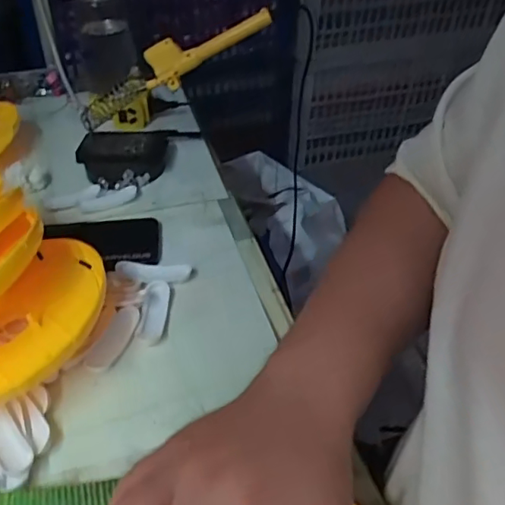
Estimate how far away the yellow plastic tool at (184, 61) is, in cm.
58.2
